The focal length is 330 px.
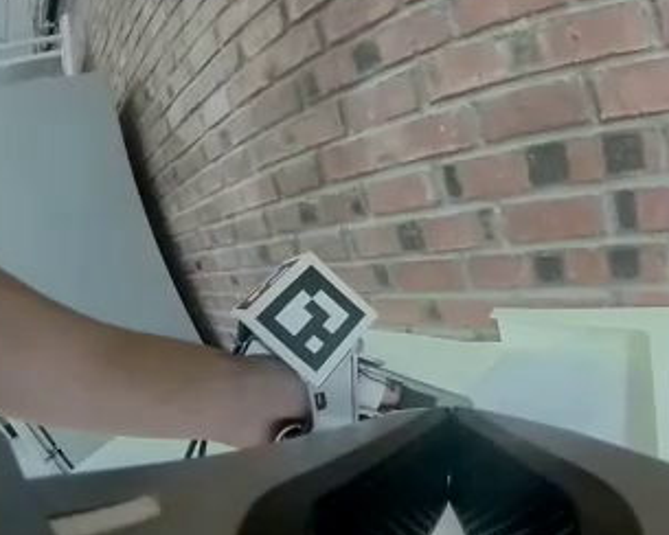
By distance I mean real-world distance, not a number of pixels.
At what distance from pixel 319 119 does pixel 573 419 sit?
48.7 centimetres

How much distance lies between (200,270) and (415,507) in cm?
98.8

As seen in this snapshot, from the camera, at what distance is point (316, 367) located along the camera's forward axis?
0.210 m

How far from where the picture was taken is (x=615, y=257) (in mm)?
257

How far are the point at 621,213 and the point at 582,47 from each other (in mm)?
170

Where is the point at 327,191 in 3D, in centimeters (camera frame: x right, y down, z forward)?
(-1.2, -11.3, 50.7)

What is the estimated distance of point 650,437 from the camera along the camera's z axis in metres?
0.157

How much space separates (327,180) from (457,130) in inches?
8.70

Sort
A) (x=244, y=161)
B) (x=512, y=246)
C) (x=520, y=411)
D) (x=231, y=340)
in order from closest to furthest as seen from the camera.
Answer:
(x=520, y=411) < (x=512, y=246) < (x=244, y=161) < (x=231, y=340)

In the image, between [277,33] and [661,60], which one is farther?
[277,33]

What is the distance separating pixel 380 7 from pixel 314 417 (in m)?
0.417

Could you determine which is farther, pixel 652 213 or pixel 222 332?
pixel 222 332

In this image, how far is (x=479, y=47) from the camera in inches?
10.81

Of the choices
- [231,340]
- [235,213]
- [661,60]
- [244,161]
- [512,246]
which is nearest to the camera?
[661,60]

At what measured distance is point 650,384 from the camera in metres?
0.190

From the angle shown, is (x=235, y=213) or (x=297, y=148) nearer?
(x=297, y=148)

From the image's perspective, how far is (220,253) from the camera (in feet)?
2.778

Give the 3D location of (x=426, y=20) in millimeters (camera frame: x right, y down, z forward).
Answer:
(81, -269, 301)

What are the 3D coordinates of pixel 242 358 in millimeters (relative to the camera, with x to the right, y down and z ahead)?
(-63, 60, 232)

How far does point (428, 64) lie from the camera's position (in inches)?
12.60

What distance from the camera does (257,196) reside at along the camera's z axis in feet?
2.100

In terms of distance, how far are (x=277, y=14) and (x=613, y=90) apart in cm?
46.5

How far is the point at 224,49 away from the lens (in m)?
0.553
